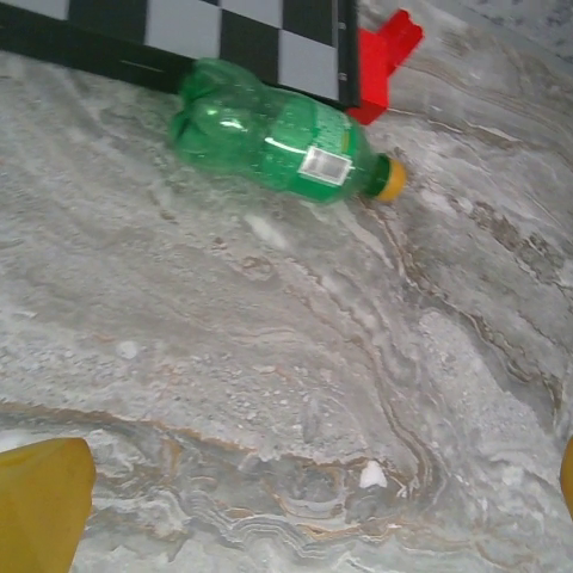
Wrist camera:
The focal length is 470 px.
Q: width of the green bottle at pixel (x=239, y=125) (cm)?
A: 5.7 centimetres.
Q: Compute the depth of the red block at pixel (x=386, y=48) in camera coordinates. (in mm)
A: 354 millimetres.
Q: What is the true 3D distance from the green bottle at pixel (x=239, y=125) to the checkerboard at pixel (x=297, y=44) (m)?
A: 0.091 metres.
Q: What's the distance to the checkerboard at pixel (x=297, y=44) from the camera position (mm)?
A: 303 millimetres.
